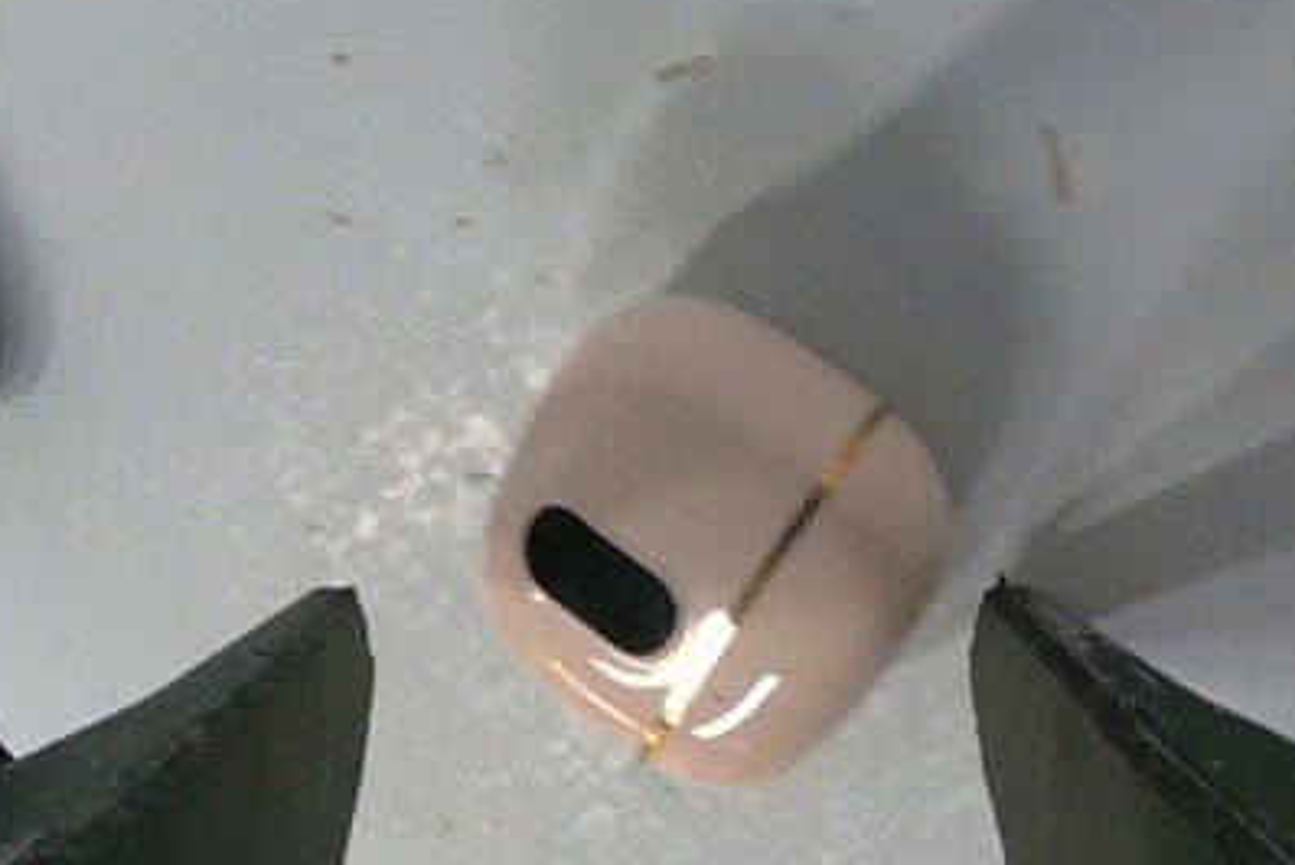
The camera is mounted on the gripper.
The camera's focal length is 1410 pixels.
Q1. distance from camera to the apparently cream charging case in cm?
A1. 13.0 centimeters

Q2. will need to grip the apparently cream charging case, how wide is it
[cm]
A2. 4.2 centimeters

